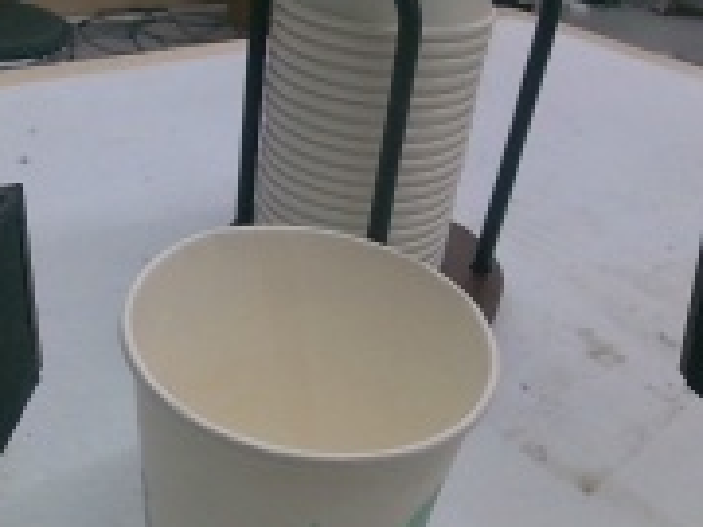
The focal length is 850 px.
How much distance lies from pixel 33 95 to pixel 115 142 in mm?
74

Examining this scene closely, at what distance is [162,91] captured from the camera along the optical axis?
474mm

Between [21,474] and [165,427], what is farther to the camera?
[21,474]

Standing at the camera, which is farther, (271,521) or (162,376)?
(162,376)

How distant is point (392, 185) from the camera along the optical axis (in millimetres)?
257

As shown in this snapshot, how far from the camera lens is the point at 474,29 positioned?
0.259 meters

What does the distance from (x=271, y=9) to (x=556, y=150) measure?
0.262 metres

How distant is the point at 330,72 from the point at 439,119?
0.039 m

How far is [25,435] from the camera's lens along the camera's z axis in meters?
0.227

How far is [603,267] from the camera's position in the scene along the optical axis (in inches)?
14.61

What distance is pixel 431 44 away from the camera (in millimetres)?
252

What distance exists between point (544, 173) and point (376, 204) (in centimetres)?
21.8

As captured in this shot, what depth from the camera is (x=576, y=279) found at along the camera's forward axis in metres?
0.360

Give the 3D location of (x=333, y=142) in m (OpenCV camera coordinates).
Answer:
(-0.006, -0.039, 0.267)

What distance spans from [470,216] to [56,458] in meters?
0.232

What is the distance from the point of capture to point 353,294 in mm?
185

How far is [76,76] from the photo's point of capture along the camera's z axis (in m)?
0.478

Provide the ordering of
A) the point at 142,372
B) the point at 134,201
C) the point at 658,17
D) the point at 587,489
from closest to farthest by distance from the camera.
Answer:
the point at 142,372, the point at 587,489, the point at 134,201, the point at 658,17

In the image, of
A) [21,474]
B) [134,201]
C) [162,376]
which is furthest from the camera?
[134,201]

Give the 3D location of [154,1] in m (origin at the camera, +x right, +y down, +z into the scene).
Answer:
(-0.667, -0.885, 2.773)

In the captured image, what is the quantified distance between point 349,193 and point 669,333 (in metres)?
0.143

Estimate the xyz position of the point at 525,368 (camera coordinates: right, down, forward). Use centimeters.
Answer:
(5.8, 3.6, 29.6)
